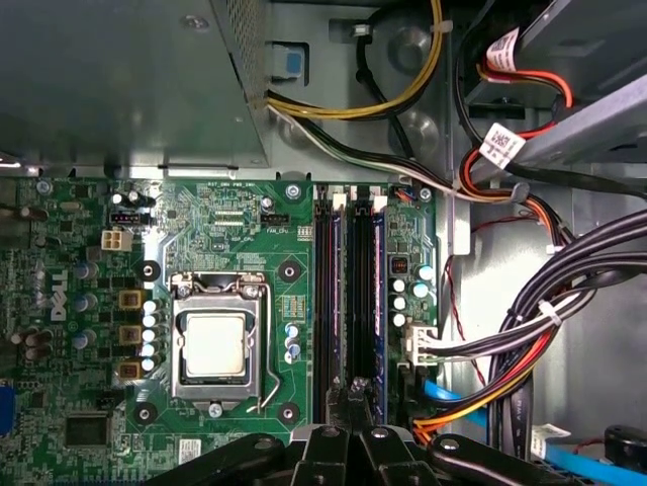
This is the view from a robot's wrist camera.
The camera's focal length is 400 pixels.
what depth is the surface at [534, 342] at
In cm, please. In this image, the depth of the surface at [534, 342] is roughly 17.1 cm.
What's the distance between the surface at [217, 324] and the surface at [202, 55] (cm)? In the real scene, the surface at [217, 324] and the surface at [202, 55] are separated by 13.9 cm, point to point.
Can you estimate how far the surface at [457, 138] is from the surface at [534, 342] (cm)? Going straight from the surface at [534, 342] to the surface at [457, 138] covers 12.2 cm.
